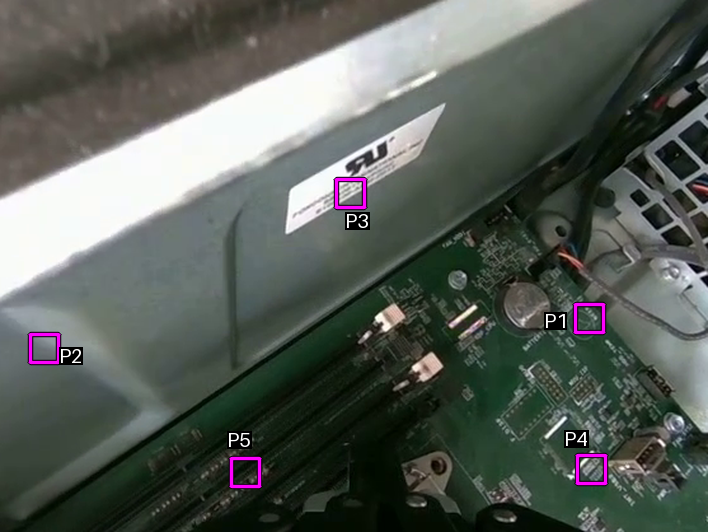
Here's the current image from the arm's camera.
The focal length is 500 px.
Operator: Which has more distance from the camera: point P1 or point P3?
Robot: point P1
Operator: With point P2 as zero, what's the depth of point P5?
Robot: 88 millimeters
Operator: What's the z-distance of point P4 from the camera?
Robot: 184 millimeters
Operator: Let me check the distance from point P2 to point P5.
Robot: 103 millimeters
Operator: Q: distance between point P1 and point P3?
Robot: 159 millimeters
